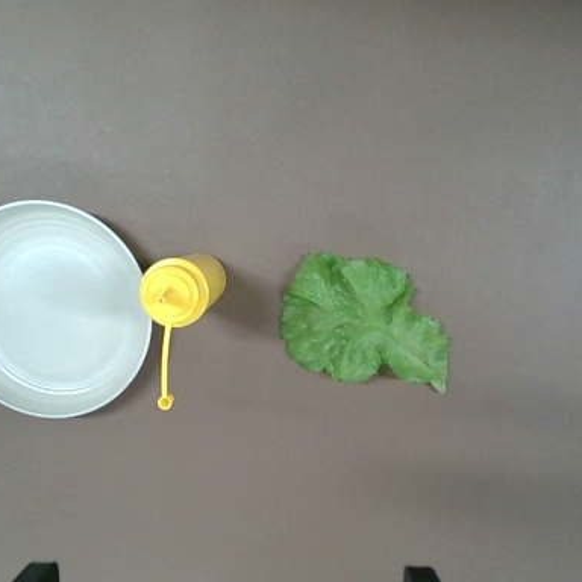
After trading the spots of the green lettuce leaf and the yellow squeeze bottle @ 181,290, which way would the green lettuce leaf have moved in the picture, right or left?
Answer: Left
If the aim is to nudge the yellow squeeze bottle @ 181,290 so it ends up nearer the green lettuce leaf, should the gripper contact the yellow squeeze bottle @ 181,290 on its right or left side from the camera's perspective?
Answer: Left
